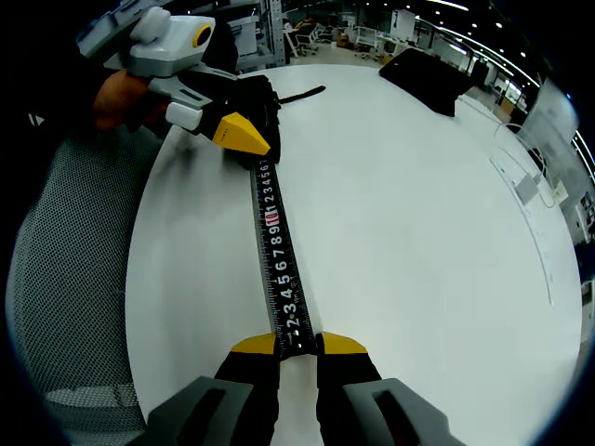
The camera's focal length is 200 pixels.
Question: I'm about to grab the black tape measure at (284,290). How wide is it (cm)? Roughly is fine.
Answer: 2 cm.

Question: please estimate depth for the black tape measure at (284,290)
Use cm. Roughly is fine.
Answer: 12 cm.

